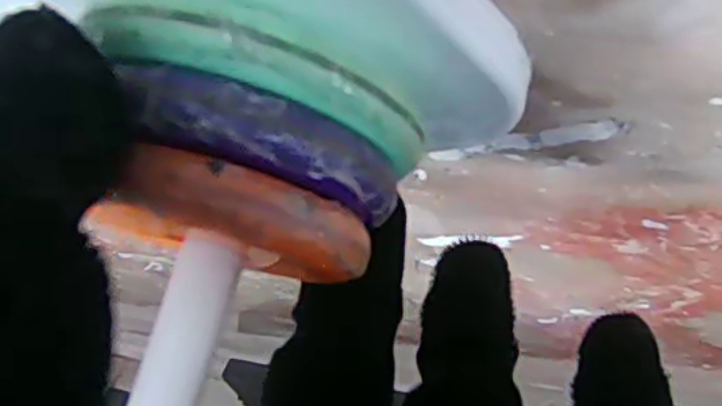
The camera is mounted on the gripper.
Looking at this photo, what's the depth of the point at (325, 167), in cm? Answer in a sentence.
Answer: The z-distance from the camera to the point at (325, 167) is 10.1 cm.
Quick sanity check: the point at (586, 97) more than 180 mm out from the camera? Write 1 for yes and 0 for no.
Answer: 0
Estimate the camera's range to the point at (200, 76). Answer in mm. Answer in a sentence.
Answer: Seen from the camera, the point at (200, 76) lies at a depth of 98 mm.
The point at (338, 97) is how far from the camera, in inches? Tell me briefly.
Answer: The depth of the point at (338, 97) is 4.0 in.
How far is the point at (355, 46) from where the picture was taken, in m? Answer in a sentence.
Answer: The z-distance from the camera to the point at (355, 46) is 0.103 m.
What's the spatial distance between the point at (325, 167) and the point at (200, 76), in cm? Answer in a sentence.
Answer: In the real scene, the point at (325, 167) and the point at (200, 76) are separated by 2.0 cm, point to point.
